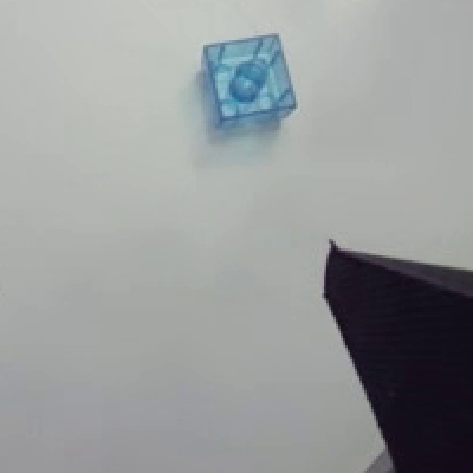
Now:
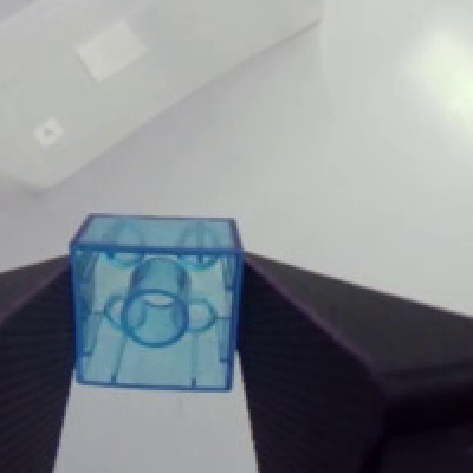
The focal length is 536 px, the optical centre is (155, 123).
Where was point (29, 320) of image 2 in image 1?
on the gripper
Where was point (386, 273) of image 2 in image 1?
out of view
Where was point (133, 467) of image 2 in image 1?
out of view
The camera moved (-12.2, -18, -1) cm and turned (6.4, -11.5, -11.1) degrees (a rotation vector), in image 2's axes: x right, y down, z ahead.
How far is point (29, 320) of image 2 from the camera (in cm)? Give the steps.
Same point in image 1: it moves with the camera, so can't triangulate
Estimated depth: about 7.1 cm
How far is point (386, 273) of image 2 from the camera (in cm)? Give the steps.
Same point in image 1: out of view, so can't triangulate
Estimated depth: about 28.1 cm
